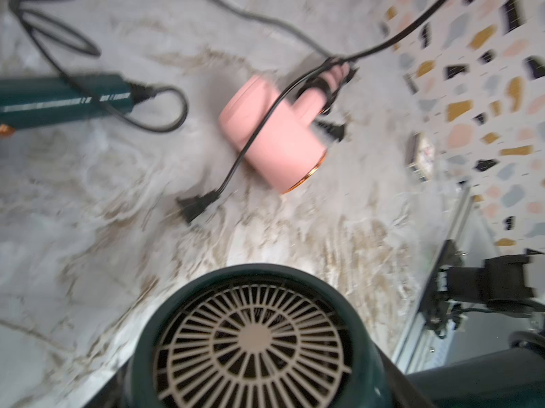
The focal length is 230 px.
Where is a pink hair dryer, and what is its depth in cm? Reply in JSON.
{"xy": [285, 153], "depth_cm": 24.9}
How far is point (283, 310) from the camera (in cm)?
8.1
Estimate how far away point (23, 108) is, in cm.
17.1
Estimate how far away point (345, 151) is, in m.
0.399
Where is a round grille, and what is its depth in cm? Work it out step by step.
Location: (253, 350)
Edges: (162, 344), (346, 344)
Span in pixels = 346 - 162 = 184 px
True span: about 5.6 cm
Distance = focal length * true span / span in pixels = 230 * 5.6 / 184 = 7.0 cm
